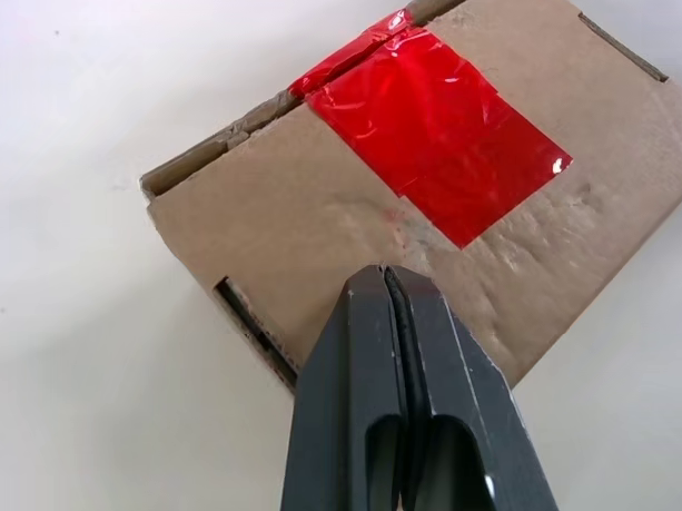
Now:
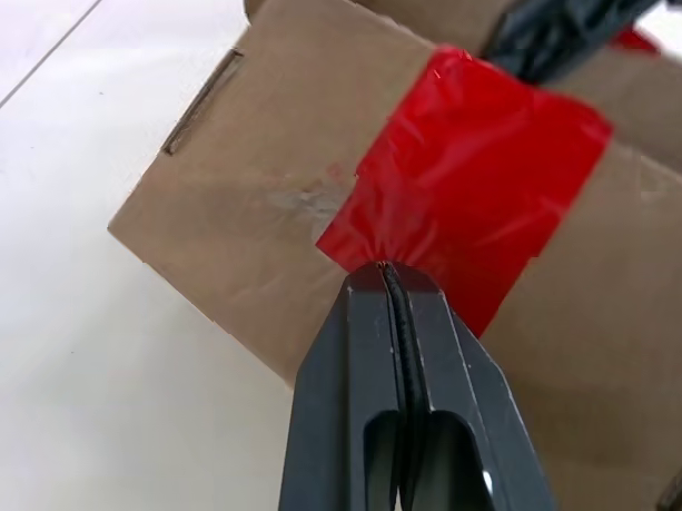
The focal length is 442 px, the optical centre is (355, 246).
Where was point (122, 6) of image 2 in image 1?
out of view
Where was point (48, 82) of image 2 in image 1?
out of view
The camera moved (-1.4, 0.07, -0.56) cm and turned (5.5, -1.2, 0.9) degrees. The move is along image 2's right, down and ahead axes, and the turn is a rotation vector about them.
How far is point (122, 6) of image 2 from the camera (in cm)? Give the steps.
In image 1: out of view, so can't triangulate
Depth ≈ 25.3 cm
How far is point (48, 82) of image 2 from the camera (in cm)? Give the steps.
In image 1: out of view, so can't triangulate
Depth ≈ 22.8 cm
